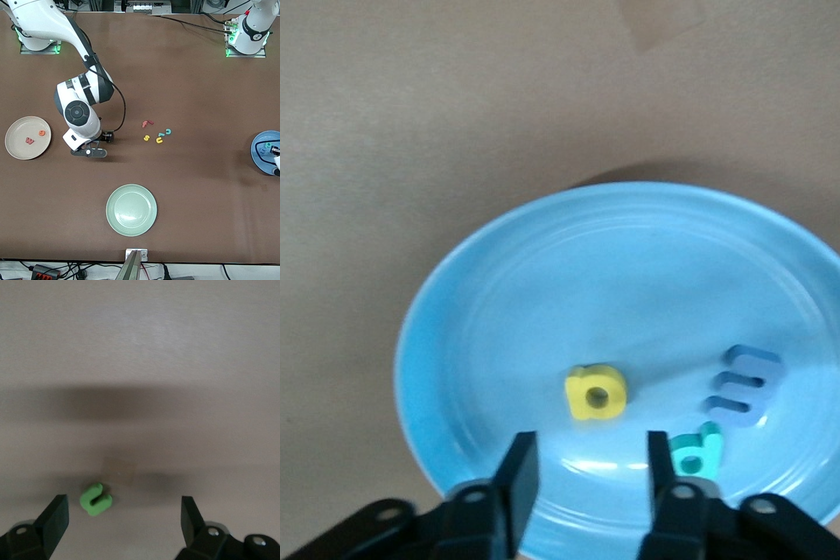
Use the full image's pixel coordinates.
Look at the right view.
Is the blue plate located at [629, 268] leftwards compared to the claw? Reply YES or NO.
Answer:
NO
